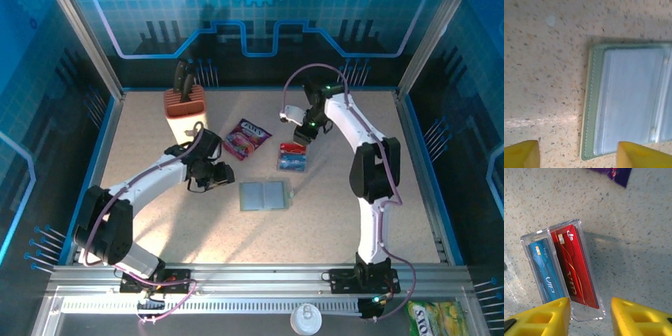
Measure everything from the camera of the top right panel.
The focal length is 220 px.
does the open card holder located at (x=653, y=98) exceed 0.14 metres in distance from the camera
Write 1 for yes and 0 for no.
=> 1
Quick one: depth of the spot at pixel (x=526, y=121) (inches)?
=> It's 6.6 inches away.
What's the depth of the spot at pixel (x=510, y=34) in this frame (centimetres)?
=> The spot at pixel (x=510, y=34) sits about 14.3 centimetres away.
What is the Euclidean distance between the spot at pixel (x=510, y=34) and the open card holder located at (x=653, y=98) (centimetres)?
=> roughly 13.7 centimetres
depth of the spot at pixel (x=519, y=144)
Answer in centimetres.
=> It's roughly 8.5 centimetres from the lens.
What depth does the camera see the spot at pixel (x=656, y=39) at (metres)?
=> About 0.198 metres from the camera.
